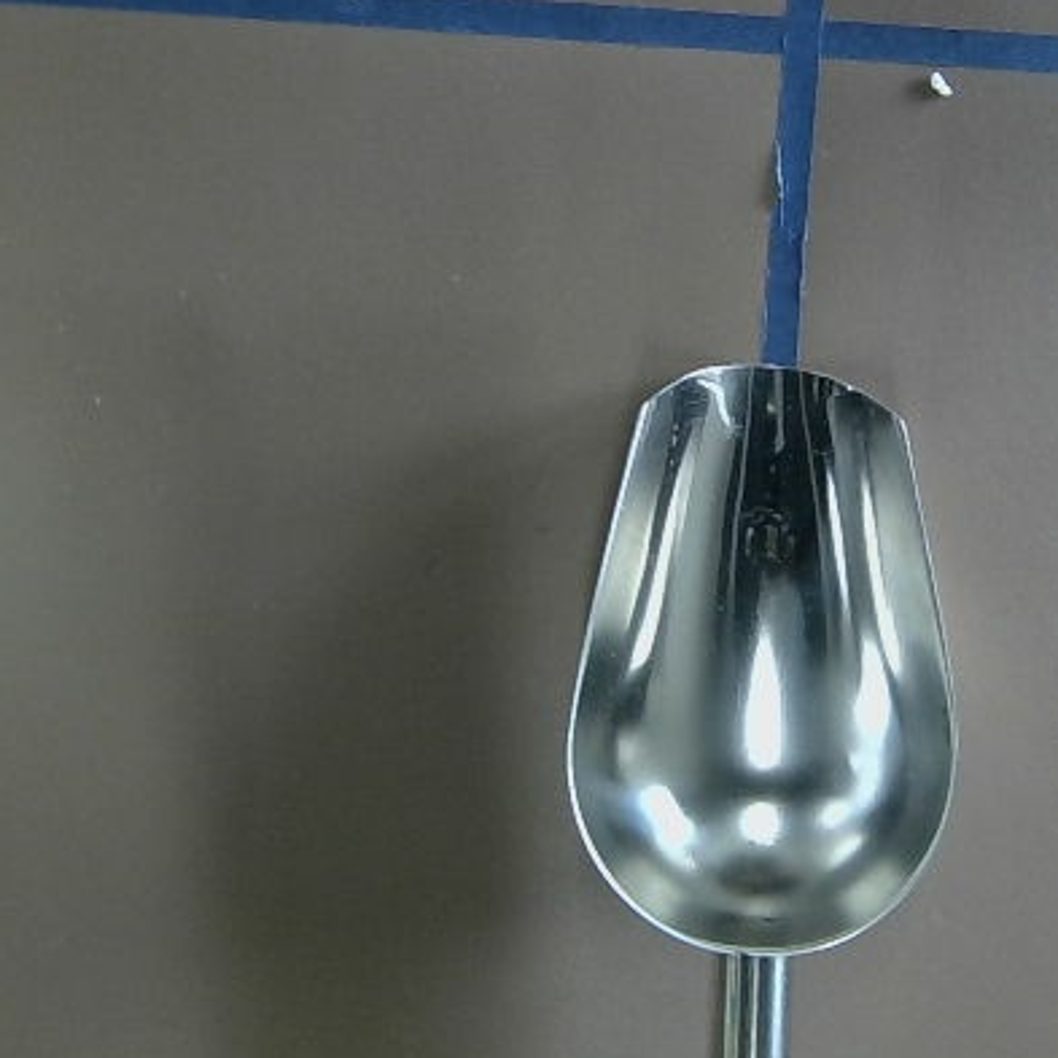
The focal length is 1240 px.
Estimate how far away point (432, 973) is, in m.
0.352
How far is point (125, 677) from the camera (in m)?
0.345
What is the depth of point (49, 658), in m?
0.344
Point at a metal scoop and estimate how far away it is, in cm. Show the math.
Location: (760, 677)
Opposite edges: (573, 705), (950, 770)
Span in the image = sqrt((950 - 573)^2 + (770 - 705)^2) = 383 px
Physical span ≈ 9.8 cm
Depth = focal length * physical span / span in the image = 1240 * 9.8 / 383 = 31.7 cm
